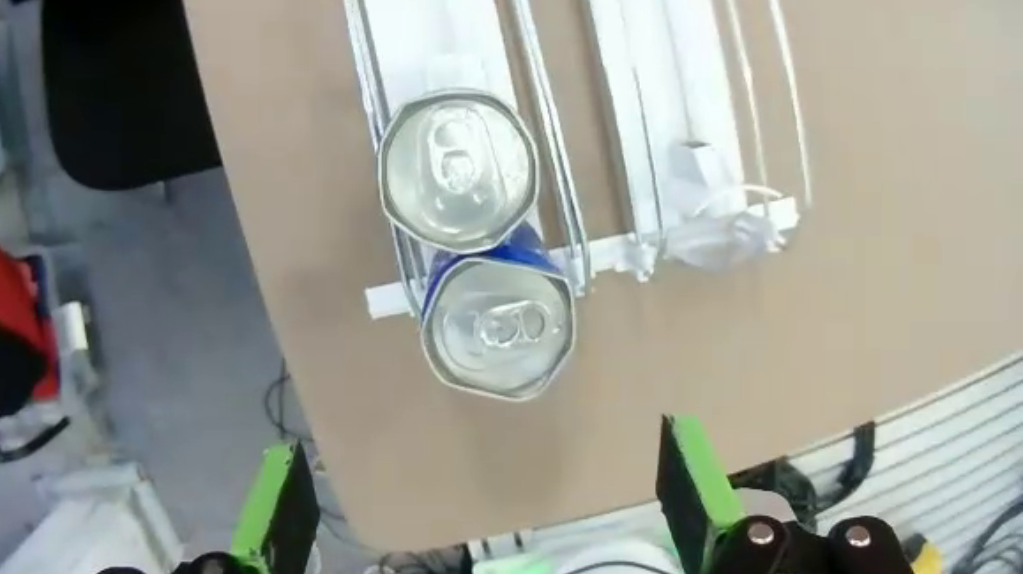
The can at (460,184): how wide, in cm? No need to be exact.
around 5 centimetres

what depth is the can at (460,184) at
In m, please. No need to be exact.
around 0.20 metres

